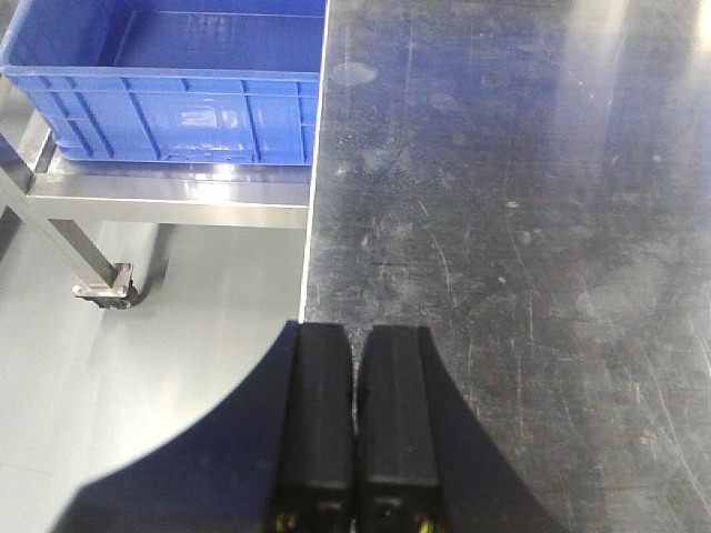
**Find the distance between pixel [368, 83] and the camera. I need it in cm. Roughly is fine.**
About 30 centimetres.

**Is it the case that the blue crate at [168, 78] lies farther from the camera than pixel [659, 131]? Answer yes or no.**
Yes

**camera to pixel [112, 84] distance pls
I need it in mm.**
The depth is 637 millimetres.

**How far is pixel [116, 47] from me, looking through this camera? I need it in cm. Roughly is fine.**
Pixel [116, 47] sits about 89 centimetres away.

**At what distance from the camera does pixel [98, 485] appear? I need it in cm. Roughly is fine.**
I'd estimate 7 centimetres.

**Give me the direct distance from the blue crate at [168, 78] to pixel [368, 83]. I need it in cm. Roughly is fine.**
Roughly 40 centimetres.

